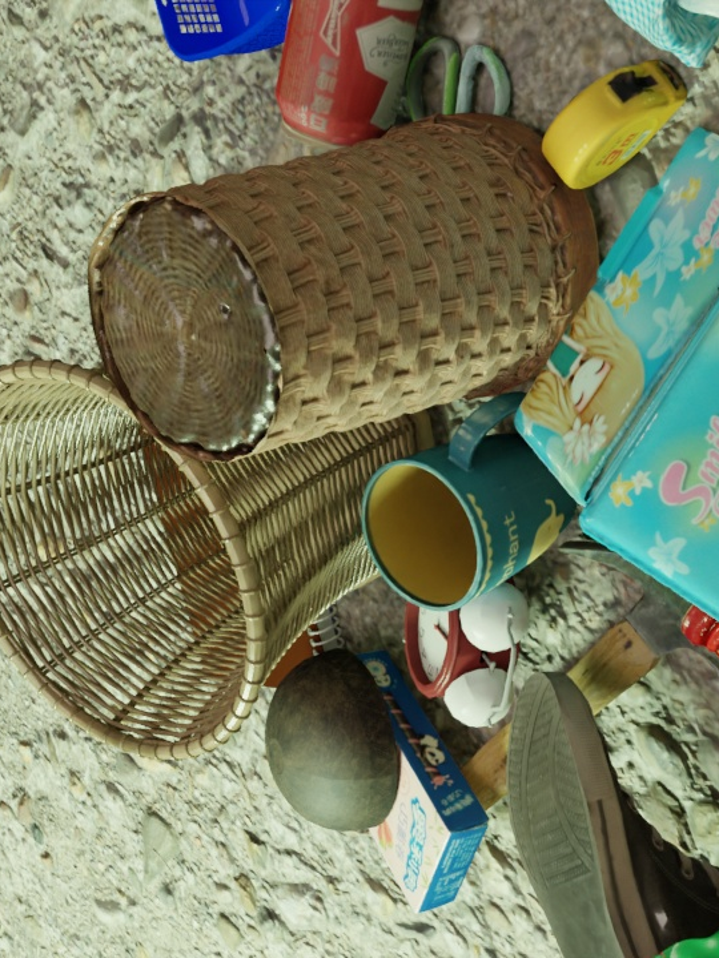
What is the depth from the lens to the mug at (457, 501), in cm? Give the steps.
Edge pixels: (375, 567), (541, 462)
Real size parallel to the image plane ≈ 10.7 cm
Size in the image = √((541 - 375)² + (567 - 462)²) = 196 px
Focal length ≈ 1220 px
Depth = focal length × real size / size in the image = 1220 × 10.7 / 196 = 66.6 cm
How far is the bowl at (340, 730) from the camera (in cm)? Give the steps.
Edge pixels: (332, 649), (333, 830)
Real size parallel to the image plane ≈ 11.9 cm
Size in the image = √((333 - 332)² + (830 - 649)²) = 181 px
Depth = focal length × real size / size in the image = 1220 × 11.9 / 181 = 80.2 cm
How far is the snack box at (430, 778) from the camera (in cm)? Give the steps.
Edge pixels: (358, 655), (470, 862)
Real size parallel to the image plane ≈ 15.6 cm
Size in the image = √((470 - 358)² + (862 - 655)²) = 235 px
Depth = focal length × real size / size in the image = 1220 × 15.6 / 235 = 81.0 cm
